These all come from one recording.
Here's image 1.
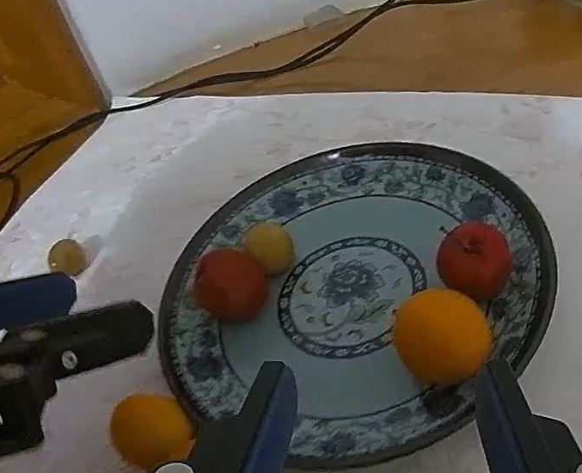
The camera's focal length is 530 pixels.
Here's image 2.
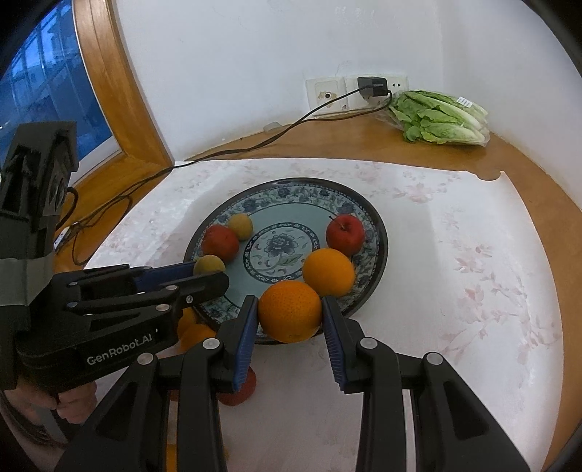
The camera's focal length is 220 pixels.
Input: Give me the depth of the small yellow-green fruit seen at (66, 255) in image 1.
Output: 12.2 in
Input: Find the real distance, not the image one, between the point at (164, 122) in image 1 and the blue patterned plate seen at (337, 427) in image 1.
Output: 12.8 in
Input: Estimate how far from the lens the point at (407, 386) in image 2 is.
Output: 2.4 in
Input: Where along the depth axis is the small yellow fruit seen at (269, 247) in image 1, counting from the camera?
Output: 9.6 in
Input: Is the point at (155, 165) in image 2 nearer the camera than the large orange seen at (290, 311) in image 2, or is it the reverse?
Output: The large orange seen at (290, 311) in image 2
